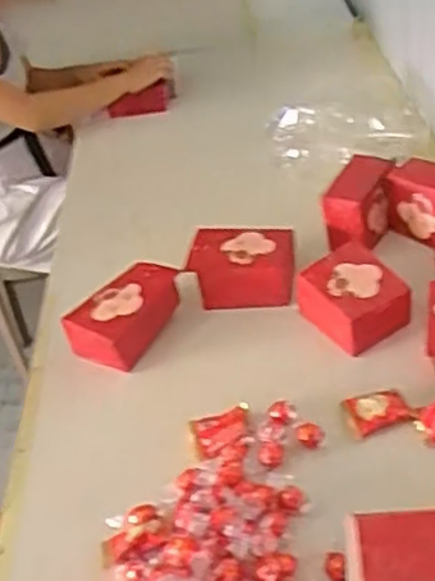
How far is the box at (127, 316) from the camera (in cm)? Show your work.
Edge pixels: (72, 352), (179, 271)
Real size: about 18.8 cm
Apparent size = sqrt((179 - 72)^2 + (352 - 271)^2) = 134 px
Focal length: about 770 px
Depth = focal length * real size / apparent size = 770 * 18.8 / 134 = 108.0 cm
